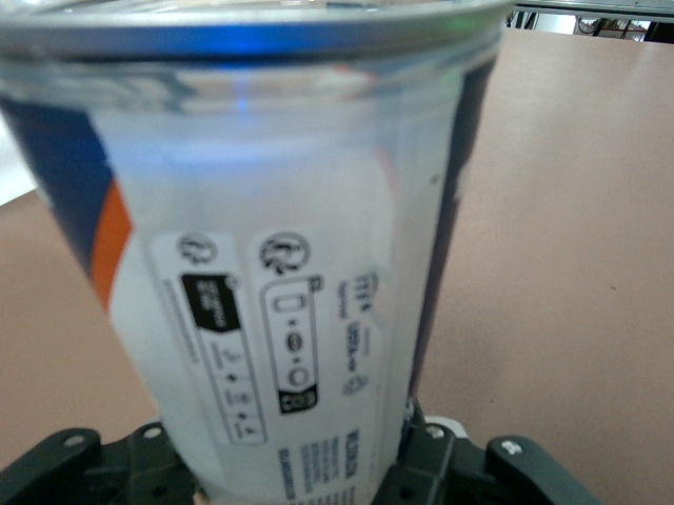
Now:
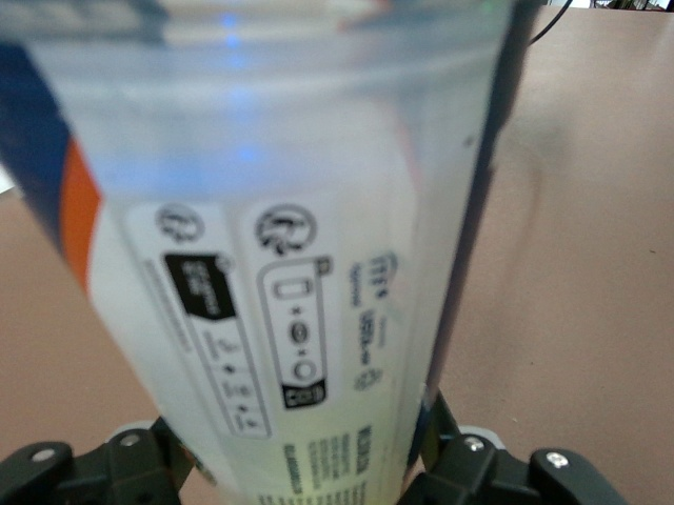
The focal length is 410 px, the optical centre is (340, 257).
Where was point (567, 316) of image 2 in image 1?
[530, 352]
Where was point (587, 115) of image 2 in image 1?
[561, 144]
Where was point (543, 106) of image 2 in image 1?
[520, 135]
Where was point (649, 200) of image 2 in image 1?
[614, 233]
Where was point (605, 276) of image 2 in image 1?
[568, 311]
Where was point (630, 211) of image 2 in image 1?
[596, 245]
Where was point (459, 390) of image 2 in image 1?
hidden
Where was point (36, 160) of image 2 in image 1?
moved
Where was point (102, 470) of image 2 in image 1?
on the gripper
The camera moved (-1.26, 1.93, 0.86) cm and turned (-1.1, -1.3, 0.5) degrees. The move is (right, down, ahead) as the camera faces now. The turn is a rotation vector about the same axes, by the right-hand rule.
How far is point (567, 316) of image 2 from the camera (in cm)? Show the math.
Same point in image 1: (530, 352)
Lens distortion: small
Without the rotation = (530, 352) rotated by (1.1, 1.3, -0.5) degrees = (541, 343)
Parallax in y = 343 − 316 = 27 px
Pixels from centre = 343 − 257 = 86 px
Depth = (focal length × move down − pixels from centre × move ahead) / parallax = (410 × 1.93 − 86 × 0.86) / 27 = (791.3 − 73.96) / 27 = 717.34 / 27 = 26.6 cm
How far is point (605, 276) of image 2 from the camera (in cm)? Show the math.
Same point in image 1: (568, 311)
Lens distortion: small
Without the rotation = (568, 311) rotated by (1.1, 1.3, -0.5) degrees = (580, 302)
Parallax in y = 302 − 276 = 26 px
Pixels from centre = 302 − 257 = 45 px
Depth = (focal length × move down − pixels from centre × move ahead) / parallax = (410 × 1.93 − 45 × 0.86) / 26 = (791.3 − 38.7) / 26 = 752.6 / 26 = 28.9 cm
